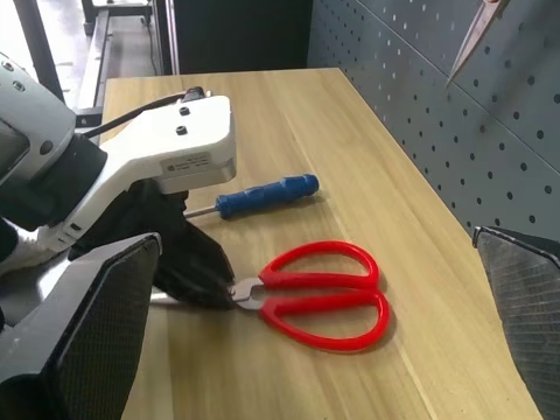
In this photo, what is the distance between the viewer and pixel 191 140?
0.780 ft

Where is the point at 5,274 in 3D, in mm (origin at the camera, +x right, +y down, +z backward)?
(-187, 44, -308)

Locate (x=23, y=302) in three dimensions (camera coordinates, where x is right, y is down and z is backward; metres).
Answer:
(-0.171, 0.062, -0.303)

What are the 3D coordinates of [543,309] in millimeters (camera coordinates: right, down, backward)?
(45, 17, -79)

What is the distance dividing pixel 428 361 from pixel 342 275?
0.076m

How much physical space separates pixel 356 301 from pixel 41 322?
25.6cm

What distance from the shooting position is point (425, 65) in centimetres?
40.4

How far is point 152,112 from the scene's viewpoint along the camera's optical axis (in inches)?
10.37

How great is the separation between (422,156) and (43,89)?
12.60 inches

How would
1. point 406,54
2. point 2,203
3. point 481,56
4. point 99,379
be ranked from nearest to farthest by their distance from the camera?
point 99,379, point 2,203, point 481,56, point 406,54

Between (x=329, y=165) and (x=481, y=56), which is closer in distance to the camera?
(x=481, y=56)

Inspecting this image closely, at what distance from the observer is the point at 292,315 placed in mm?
300

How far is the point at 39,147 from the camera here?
21.0cm

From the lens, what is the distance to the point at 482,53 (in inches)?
12.84

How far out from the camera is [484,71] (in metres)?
0.327

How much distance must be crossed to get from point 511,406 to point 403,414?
6.3cm

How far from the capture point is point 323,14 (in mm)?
643

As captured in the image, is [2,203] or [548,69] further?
[548,69]

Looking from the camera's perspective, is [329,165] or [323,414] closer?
[323,414]

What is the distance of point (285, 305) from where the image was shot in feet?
0.976

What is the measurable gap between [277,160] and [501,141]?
19.7cm

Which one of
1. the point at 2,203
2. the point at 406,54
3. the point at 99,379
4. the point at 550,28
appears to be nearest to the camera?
the point at 99,379

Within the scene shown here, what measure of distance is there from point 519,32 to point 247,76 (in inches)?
14.17
